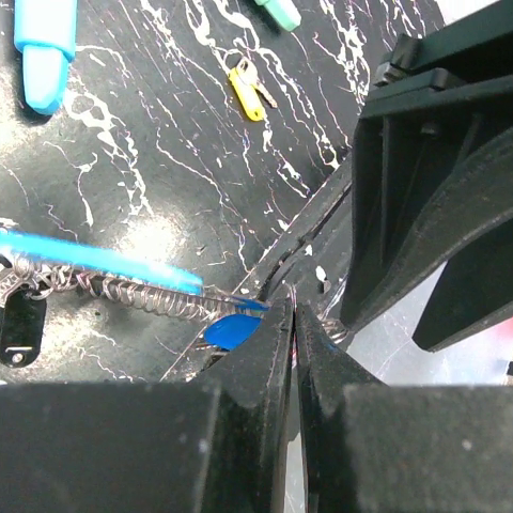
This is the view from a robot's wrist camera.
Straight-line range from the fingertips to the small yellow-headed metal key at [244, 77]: 29.2 cm.
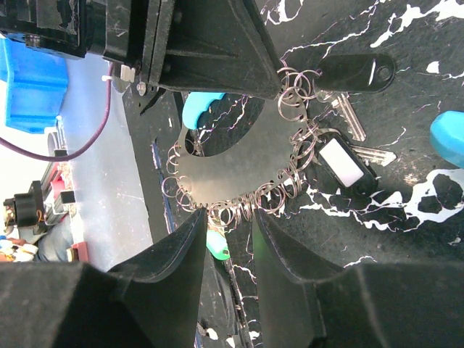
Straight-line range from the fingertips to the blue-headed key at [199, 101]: 16.3 cm.
